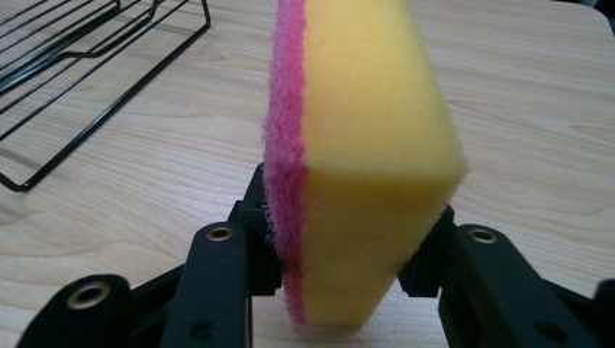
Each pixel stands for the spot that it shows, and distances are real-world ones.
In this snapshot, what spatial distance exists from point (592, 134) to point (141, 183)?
0.902ft

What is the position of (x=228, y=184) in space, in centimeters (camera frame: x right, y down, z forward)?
(-4.4, 0.6, 17.8)

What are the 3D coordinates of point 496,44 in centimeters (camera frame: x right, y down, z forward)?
(15.5, -10.6, 25.5)

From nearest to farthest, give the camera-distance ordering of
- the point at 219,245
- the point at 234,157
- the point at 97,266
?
1. the point at 219,245
2. the point at 97,266
3. the point at 234,157

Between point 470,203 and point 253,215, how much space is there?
135mm

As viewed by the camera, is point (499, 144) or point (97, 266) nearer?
point (97, 266)

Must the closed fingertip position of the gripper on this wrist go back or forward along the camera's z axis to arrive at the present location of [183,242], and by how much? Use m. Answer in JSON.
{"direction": "forward", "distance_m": 0.046}

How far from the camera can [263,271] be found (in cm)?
7.9

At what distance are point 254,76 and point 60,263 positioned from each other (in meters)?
0.17

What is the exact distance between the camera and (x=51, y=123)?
8.37 inches

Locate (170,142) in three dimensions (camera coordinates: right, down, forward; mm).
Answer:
(-86, -20, 199)

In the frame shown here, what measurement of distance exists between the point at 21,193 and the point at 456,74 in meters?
0.29

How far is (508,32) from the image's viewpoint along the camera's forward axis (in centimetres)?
26.5

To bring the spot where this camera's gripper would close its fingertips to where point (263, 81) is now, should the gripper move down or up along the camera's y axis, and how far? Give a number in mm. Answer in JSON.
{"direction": "up", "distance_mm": 74}

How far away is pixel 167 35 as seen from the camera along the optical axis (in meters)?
0.28

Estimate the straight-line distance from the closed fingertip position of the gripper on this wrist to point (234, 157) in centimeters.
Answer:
9.6

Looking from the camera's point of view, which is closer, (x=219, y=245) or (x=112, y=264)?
(x=219, y=245)

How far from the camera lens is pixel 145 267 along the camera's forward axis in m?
0.15

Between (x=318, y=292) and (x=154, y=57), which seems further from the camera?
(x=154, y=57)

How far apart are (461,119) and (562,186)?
2.61 inches

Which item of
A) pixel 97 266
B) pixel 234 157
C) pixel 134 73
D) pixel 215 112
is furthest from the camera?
pixel 134 73

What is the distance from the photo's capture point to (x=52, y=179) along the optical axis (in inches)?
7.27

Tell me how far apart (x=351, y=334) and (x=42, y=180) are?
192 mm

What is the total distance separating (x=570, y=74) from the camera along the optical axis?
0.23m

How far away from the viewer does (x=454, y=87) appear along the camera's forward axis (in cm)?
22.4

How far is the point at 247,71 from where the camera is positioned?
0.24 meters

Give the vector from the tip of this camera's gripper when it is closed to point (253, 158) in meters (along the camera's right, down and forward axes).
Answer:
(-0.041, -0.016, 0.077)
